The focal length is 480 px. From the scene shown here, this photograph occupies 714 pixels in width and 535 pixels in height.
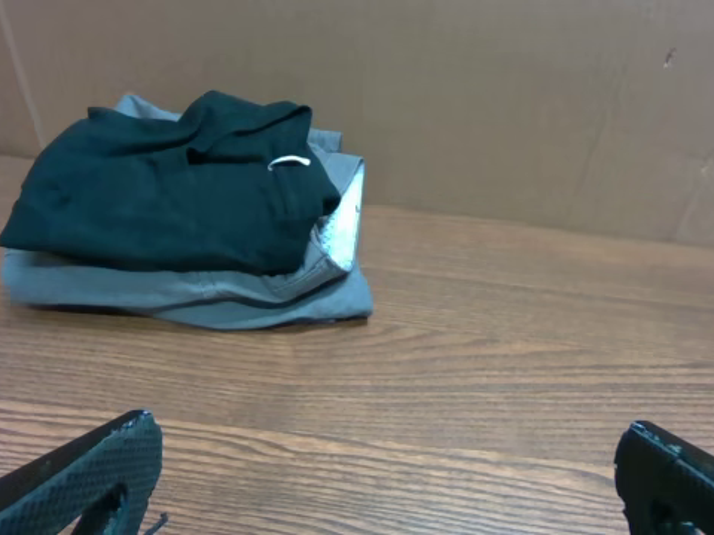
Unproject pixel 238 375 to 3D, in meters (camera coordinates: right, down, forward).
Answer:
(-0.081, 0.074, 0.340)

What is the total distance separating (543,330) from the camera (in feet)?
1.356

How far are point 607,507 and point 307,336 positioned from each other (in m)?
0.233

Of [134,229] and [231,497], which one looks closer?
[231,497]

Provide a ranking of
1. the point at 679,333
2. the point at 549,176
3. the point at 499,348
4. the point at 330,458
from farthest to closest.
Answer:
the point at 549,176 > the point at 679,333 > the point at 499,348 > the point at 330,458

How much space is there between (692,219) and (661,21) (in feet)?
0.827

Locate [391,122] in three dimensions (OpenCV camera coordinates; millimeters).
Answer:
(42, -168, 559)

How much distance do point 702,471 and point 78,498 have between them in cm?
9.4

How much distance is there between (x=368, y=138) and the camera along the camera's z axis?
57.2 cm

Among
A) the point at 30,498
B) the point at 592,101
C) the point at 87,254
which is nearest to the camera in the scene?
the point at 30,498

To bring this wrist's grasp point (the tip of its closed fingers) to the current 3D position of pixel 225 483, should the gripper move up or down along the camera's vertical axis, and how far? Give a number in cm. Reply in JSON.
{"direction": "down", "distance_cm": 8.5}

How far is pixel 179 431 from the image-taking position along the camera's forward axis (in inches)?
11.66

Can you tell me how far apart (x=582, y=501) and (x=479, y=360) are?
0.411ft

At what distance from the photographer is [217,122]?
17.17 inches

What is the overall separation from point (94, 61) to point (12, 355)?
14.41 inches

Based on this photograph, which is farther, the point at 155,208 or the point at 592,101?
the point at 592,101

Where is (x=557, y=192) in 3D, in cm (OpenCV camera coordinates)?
(25.0, -9.4, 58.5)

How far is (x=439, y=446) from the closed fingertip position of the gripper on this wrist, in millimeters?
225

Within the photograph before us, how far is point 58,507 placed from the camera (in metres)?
0.070

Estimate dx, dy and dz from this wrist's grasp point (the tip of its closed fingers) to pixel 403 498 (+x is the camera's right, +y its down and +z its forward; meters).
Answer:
(0.020, 0.095, 0.172)

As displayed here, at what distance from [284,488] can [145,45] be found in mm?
492

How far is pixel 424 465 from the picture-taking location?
28.7 centimetres

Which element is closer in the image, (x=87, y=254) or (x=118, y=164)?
(x=87, y=254)

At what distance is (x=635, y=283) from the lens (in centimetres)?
50.3

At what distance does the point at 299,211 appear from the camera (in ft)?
1.166

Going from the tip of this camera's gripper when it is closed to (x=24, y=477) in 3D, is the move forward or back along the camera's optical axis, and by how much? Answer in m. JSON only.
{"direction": "back", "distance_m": 0.026}

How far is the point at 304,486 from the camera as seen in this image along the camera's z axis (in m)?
0.270
